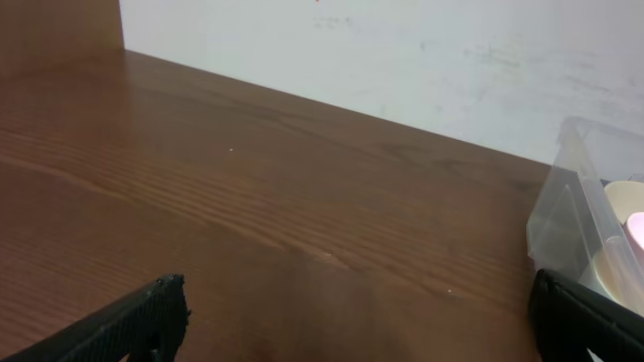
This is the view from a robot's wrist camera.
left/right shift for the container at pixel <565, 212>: right 19.4 centimeters
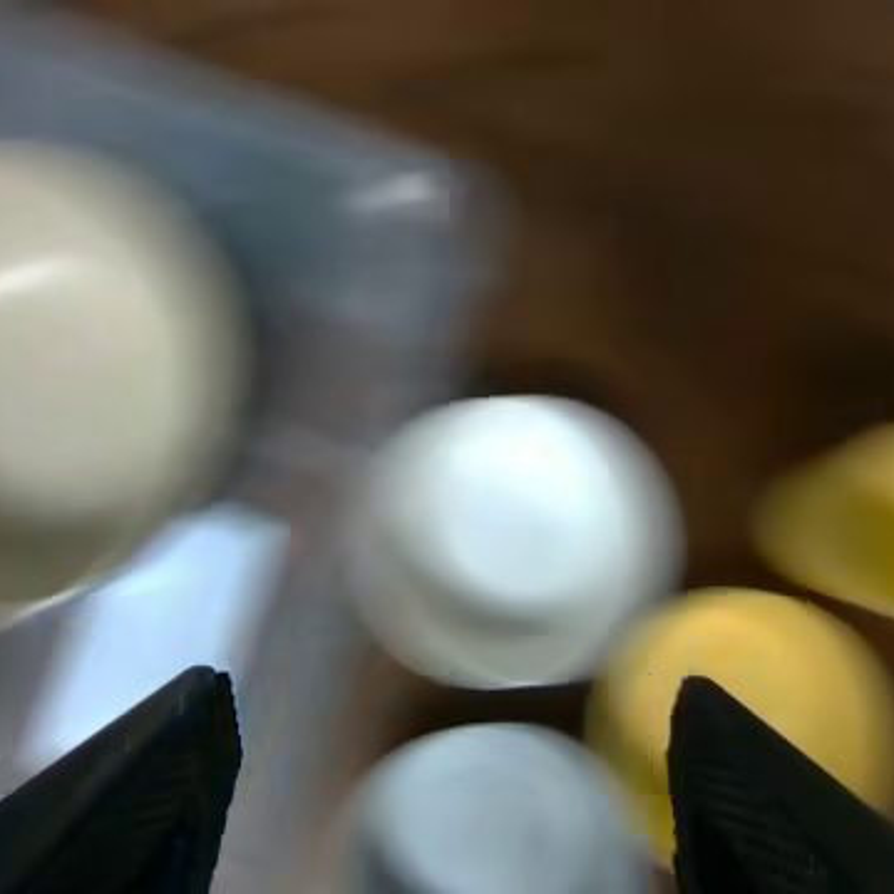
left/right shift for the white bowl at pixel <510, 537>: right 3.0 centimeters
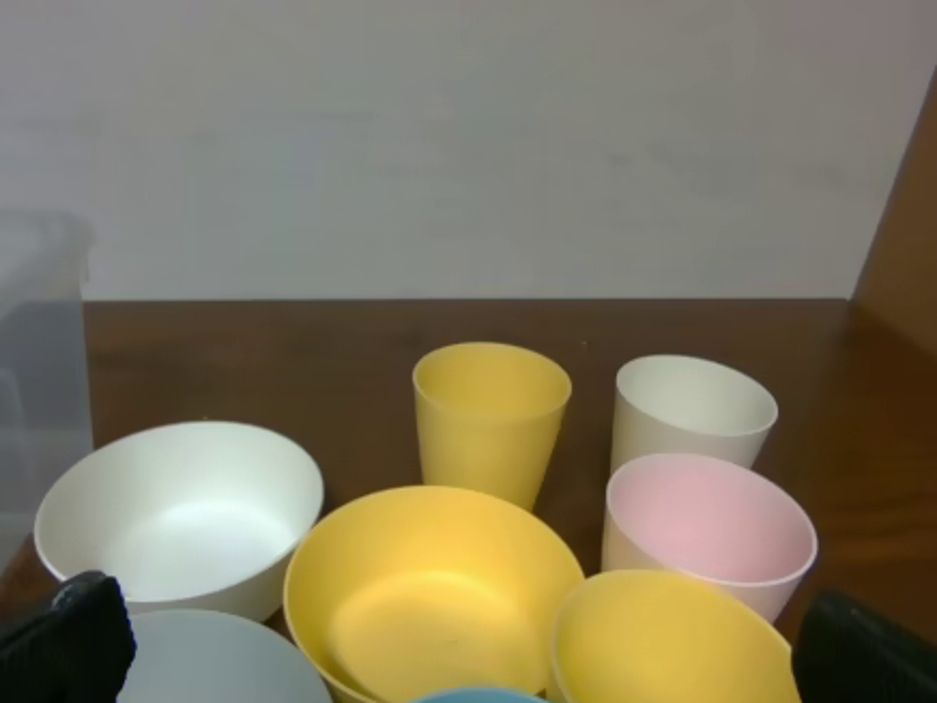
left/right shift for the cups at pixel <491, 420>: right 1.6 centimeters
